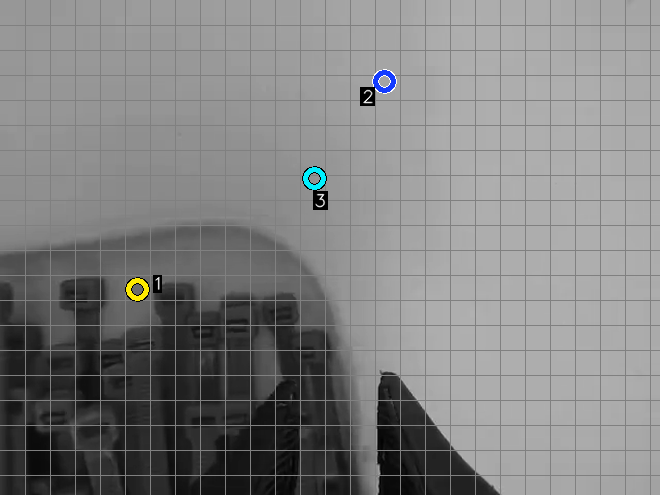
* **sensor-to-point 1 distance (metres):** 0.108
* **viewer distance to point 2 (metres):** 0.130
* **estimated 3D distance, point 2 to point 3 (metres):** 0.040
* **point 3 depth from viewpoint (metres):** 0.123
